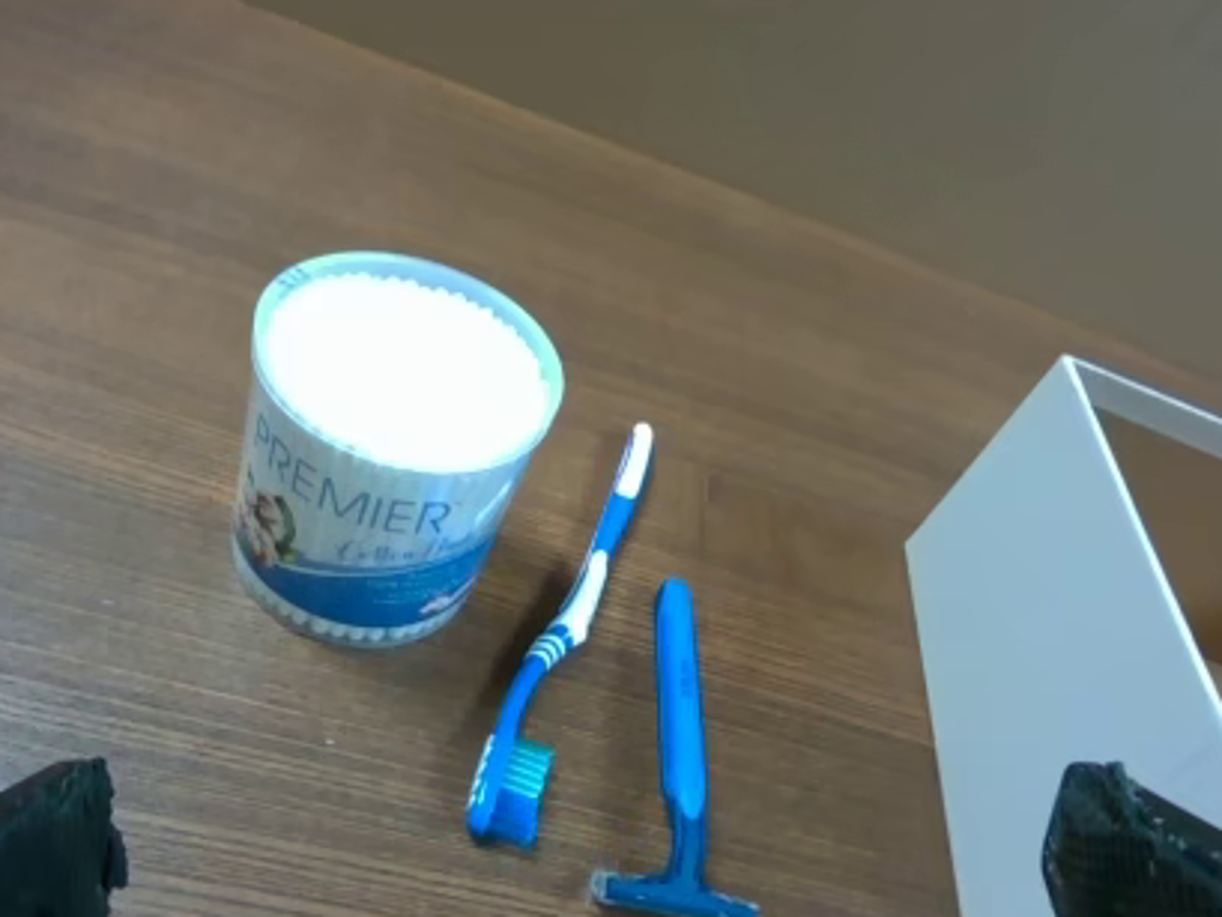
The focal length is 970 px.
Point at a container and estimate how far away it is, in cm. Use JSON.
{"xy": [363, 530], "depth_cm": 23.9}
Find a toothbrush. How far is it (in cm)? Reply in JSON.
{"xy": [515, 763], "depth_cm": 25.4}
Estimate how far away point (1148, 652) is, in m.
0.257
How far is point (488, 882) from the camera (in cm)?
23.8
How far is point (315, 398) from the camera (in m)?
0.225
